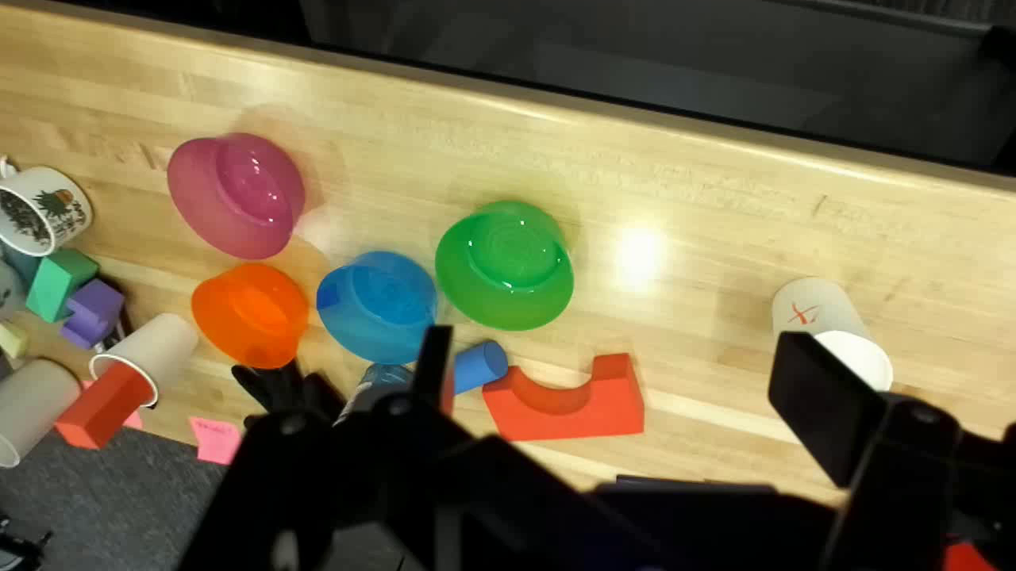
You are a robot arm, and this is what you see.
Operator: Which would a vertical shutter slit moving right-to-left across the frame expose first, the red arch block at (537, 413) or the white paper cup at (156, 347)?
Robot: The red arch block
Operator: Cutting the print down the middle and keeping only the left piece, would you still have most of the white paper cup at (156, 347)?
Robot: Yes
